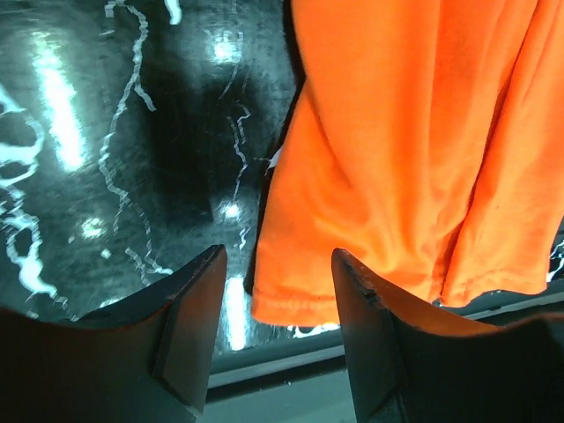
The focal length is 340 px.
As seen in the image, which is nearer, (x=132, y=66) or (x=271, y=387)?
(x=132, y=66)

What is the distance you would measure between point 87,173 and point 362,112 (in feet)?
0.381

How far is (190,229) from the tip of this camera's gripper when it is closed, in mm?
45

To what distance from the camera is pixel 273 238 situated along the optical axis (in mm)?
169

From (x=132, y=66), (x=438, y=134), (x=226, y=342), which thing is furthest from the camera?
(x=226, y=342)

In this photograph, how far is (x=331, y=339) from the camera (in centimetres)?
23.5

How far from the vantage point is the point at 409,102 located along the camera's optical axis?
151mm

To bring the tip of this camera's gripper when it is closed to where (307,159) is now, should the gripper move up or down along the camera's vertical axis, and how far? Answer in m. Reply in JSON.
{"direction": "up", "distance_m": 0.044}

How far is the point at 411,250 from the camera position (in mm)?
186

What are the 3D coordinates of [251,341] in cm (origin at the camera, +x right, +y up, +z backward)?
(-1.9, -7.8, -21.0)

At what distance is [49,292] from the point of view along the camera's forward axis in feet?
0.508

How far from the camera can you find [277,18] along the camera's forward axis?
132 millimetres

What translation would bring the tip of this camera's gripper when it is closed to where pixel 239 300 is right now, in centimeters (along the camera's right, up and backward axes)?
(-2.3, -2.8, -4.2)

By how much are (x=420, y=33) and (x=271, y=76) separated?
6.3 centimetres

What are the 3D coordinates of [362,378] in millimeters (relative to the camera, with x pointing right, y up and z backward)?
(22, -45, -93)

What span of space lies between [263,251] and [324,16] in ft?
0.348

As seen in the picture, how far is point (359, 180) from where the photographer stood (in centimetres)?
15.8

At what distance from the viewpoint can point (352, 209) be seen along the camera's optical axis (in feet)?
0.542

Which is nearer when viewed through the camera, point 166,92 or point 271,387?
point 166,92

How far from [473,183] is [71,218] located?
0.679ft

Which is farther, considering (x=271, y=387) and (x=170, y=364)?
(x=271, y=387)

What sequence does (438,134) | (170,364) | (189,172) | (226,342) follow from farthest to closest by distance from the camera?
(226,342) → (438,134) → (189,172) → (170,364)

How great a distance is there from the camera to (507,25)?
0.509ft

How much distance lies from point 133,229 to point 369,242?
11.5 centimetres

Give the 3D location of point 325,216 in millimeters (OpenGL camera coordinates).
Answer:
(20, -1, -165)

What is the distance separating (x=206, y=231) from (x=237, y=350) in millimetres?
89

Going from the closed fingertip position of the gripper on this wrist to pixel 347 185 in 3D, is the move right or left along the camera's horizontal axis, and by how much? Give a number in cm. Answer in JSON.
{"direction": "right", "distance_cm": 3.2}
